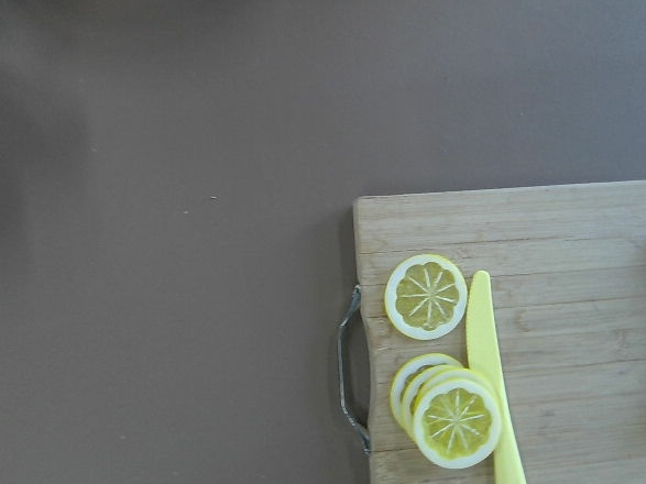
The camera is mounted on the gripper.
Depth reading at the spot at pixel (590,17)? about 16.1 inches
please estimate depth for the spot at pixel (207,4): about 14.8 inches
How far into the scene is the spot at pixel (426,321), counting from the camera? about 13.7 inches
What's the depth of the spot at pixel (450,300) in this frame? about 13.9 inches
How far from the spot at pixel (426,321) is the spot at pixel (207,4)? about 11.0 inches
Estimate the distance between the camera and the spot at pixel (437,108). about 15.2 inches
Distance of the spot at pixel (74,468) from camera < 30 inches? yes
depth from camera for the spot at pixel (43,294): about 13.6 inches
